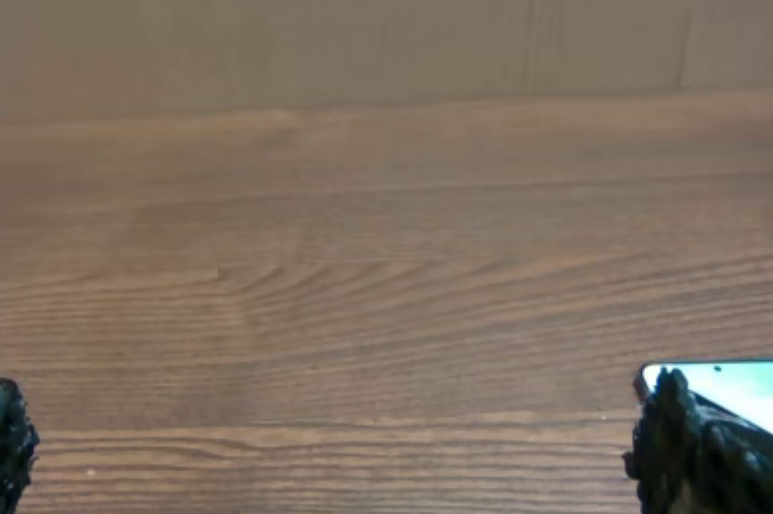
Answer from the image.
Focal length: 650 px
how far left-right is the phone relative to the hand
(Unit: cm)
19.0cm right.
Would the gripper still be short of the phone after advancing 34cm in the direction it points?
No.
